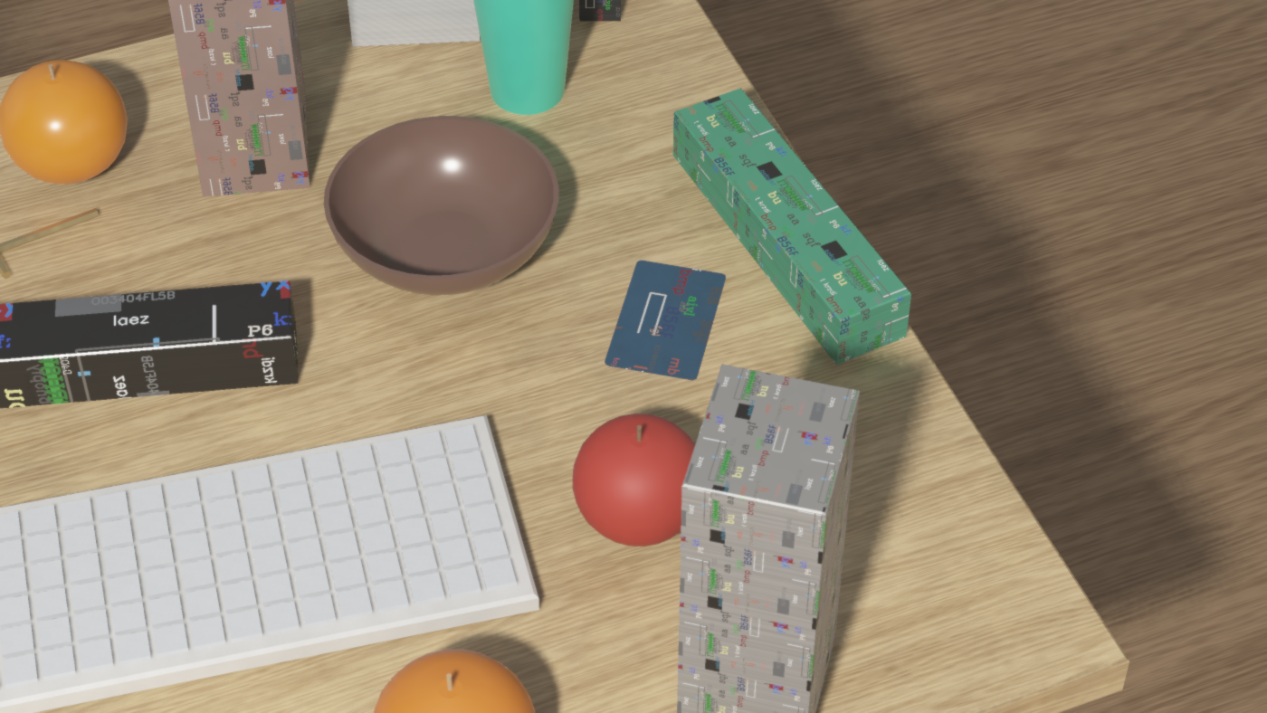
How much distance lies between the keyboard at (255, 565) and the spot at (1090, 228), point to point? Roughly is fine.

4 feet

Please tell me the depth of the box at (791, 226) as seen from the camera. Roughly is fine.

5 feet

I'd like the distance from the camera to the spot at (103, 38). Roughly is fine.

9 feet

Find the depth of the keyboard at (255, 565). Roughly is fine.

4 feet

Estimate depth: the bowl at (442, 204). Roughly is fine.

5 feet

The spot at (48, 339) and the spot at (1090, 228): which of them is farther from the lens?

The spot at (1090, 228)

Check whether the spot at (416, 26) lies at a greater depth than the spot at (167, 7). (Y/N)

N

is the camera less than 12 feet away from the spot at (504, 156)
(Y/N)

Y

